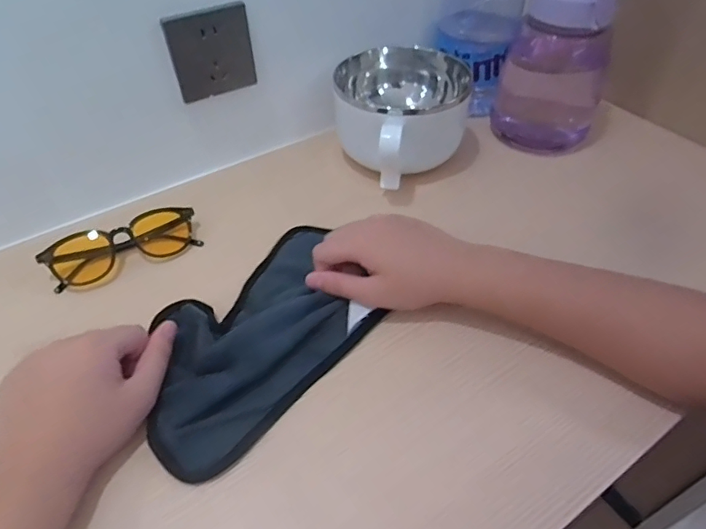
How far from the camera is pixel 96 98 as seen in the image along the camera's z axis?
887mm

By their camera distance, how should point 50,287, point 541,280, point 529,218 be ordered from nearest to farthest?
point 541,280, point 50,287, point 529,218

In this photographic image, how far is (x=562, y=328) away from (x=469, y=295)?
2.99 inches

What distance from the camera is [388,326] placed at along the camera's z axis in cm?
41.8

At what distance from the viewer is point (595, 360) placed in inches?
14.96

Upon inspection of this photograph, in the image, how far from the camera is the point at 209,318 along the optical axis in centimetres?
41.8

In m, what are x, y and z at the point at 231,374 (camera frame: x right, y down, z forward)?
(-0.093, 0.084, 0.371)

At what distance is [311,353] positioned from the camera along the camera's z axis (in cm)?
39.5

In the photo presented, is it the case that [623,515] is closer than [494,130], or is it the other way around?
[494,130]

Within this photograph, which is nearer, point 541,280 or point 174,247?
point 541,280

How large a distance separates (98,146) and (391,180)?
2.162 ft

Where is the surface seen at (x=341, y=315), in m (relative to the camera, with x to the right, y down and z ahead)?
(-0.010, 0.044, 0.416)

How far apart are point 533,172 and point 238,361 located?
0.56 m

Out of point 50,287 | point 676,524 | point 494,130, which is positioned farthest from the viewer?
point 676,524

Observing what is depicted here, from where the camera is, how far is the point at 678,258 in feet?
2.27

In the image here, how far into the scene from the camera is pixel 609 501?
1077 mm

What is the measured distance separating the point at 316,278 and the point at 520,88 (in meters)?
0.42

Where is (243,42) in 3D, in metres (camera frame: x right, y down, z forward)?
(-0.114, -0.231, 0.503)

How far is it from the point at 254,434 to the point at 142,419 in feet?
0.27

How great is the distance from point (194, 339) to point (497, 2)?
20.08 inches

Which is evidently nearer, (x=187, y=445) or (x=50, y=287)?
(x=187, y=445)

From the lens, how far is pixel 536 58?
1.952ft

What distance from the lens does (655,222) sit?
68.7cm
